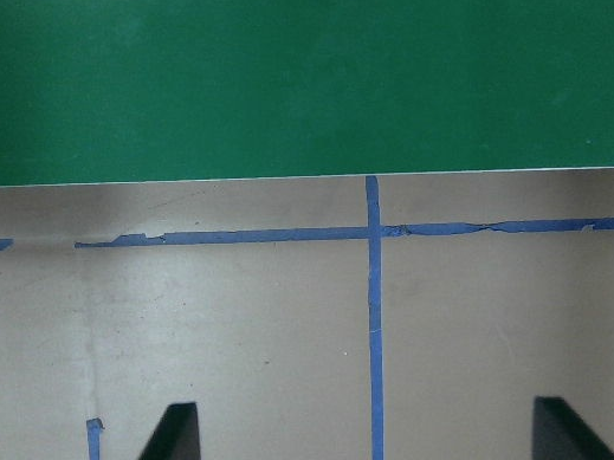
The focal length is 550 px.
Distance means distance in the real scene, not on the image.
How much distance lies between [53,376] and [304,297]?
230 millimetres

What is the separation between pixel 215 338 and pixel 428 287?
188mm

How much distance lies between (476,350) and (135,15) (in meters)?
0.378

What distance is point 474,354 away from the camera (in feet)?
1.547

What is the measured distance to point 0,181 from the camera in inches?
15.47

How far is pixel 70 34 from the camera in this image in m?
0.383

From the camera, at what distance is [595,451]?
11.6 cm

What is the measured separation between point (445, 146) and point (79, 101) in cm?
25.8

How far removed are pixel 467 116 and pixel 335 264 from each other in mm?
165

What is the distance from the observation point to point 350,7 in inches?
14.72

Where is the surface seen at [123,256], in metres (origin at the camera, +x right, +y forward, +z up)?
(-0.155, 0.469, -0.022)

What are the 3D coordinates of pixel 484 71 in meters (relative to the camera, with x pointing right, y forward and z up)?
(0.123, 0.374, 0.110)

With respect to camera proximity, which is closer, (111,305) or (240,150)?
(240,150)

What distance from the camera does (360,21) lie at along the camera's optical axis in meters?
0.375

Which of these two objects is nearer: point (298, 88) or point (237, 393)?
point (298, 88)

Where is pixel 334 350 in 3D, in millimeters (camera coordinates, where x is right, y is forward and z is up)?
(24, 475, -104)

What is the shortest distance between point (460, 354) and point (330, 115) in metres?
0.239

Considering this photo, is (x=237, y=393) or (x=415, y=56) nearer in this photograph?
(x=415, y=56)

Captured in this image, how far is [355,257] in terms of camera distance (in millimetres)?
463

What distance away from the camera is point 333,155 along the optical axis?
38.2 cm

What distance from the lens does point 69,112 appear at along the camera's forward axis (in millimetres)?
388
